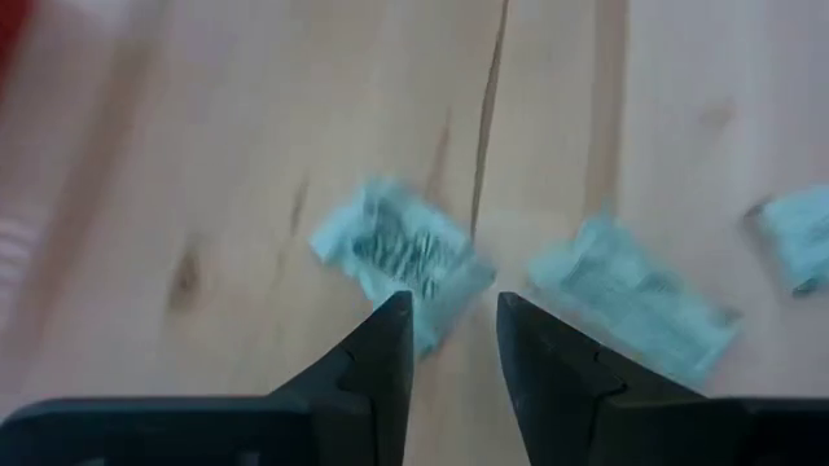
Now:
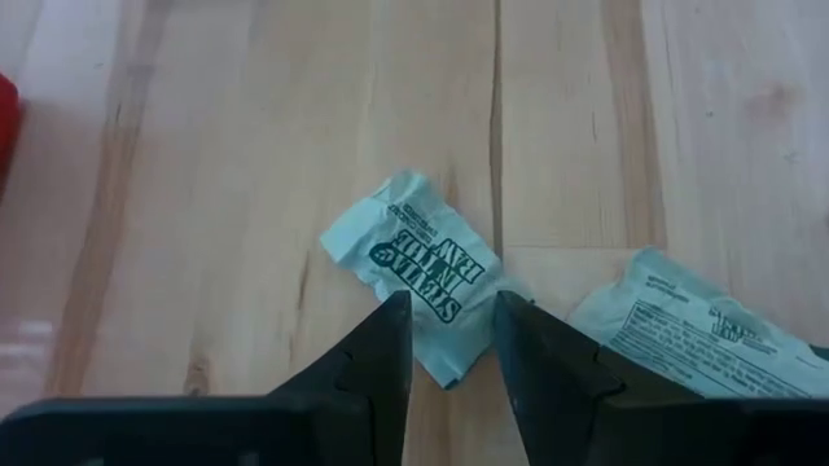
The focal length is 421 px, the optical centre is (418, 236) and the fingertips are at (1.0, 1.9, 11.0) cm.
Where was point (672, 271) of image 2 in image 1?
[617, 239]
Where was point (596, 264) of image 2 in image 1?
[557, 225]
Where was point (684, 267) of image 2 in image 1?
[628, 236]
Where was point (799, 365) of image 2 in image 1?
[703, 317]
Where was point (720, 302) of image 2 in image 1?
[652, 264]
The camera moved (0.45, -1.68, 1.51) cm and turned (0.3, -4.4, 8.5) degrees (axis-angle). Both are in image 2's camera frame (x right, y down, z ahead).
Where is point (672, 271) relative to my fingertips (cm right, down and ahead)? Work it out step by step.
Same point in image 1: (617, 239)
Lens distortion: small
Without the rotation = (617, 239) rotated by (-0.3, 4.4, -8.5) degrees = (656, 208)
Parallax in y = 208 - 271 = -63 px
Pixels from centre = 208 - 236 = -28 px
Depth = (focal length × move down - pixels from centre × move ahead) / parallax = (421 × (-1.68) - (-28) × 1.51) / (-63) = (-707.28 - (-42.28)) / (-63) = -665 / (-63) = 10.6 cm
Right of the camera = (x - centre x) × depth / focal length = (672 - 418) × 10.6 / 421 = 6.4 cm
Down from the camera = (y - centre y) × depth / focal length = (271 - 236) × 10.6 / 421 = 0.9 cm
Offset = (right, down, depth) - fingertips = (6.4, 0.9, 10.6) - (1.0, 1.9, 11.0) = (5.4, -1.0, -0.4) cm
Between the fingers? no
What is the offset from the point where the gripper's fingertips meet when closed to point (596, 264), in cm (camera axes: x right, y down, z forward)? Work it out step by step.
Same point in image 1: (557, 225)
Lens distortion: small
Without the rotation = (557, 225) rotated by (-0.3, 4.4, -8.5) degrees = (591, 203)
Parallax in y = 203 - 264 = -61 px
Pixels from centre = 203 - 236 = -33 px
Depth = (focal length × move down - pixels from centre × move ahead) / parallax = (421 × (-1.68) - (-33) × 1.51) / (-61) = (-707.28 - (-49.83)) / (-61) = -657.45 / (-61) = 10.8 cm
Right of the camera = (x - centre x) × depth / focal length = (596 - 418) × 10.8 / 421 = 4.6 cm
Down from the camera = (y - centre y) × depth / focal length = (264 - 236) × 10.8 / 421 = 0.7 cm
Offset = (right, down, depth) - fingertips = (4.6, 0.7, 10.8) - (1.0, 1.9, 11.0) = (3.6, -1.2, -0.2) cm
Between the fingers? maybe
